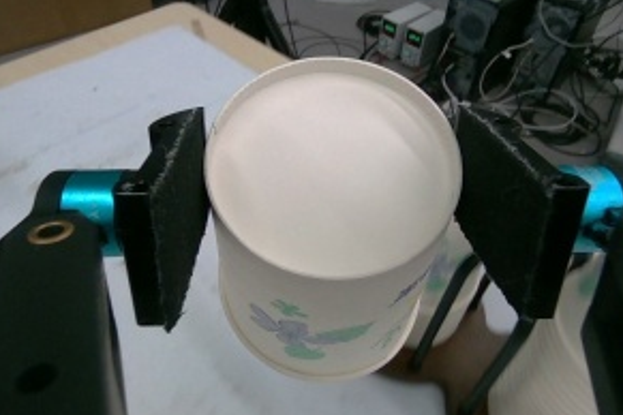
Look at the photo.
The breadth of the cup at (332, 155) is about 4.7 centimeters.
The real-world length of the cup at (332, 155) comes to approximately 8.4 centimeters.
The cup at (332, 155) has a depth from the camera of 10.0 centimeters.
